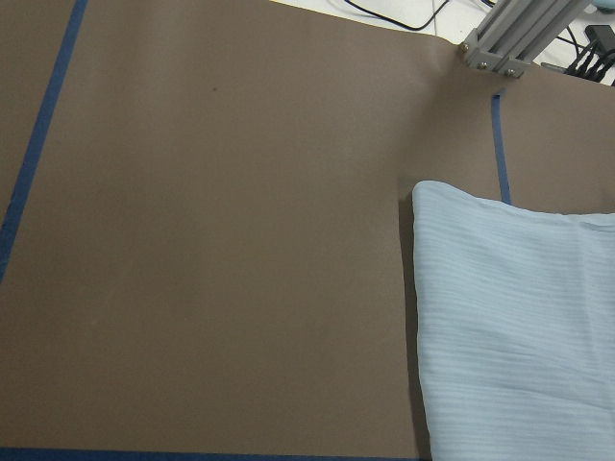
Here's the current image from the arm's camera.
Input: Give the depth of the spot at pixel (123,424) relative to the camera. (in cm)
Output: The distance between the lens and the spot at pixel (123,424) is 27.6cm.
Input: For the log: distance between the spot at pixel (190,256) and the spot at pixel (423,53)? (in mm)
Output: A straight line from the spot at pixel (190,256) to the spot at pixel (423,53) would be 316mm long.
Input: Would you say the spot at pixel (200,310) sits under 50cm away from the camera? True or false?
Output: True
